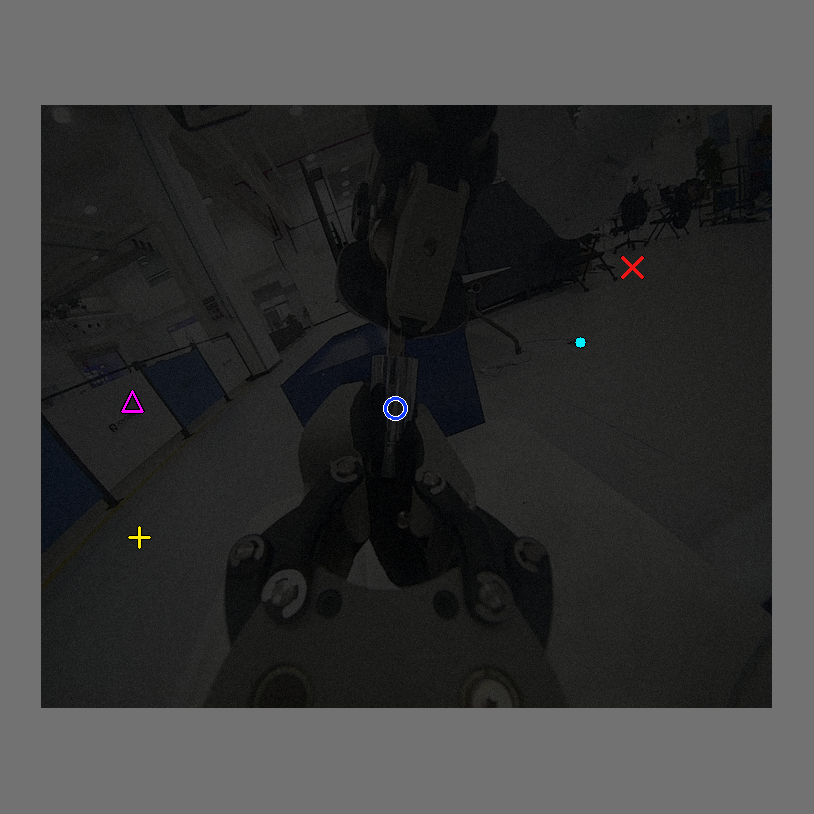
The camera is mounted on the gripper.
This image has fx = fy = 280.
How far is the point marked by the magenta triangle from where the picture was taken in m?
About 3.19 m.
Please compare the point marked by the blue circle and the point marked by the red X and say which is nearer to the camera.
The point marked by the blue circle.
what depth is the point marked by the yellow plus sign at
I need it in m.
About 1.87 m.
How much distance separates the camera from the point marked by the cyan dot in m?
About 2.22 m.
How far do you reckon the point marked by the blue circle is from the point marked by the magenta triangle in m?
About 4.41 m.
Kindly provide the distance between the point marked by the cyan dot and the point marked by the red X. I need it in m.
About 2.84 m.
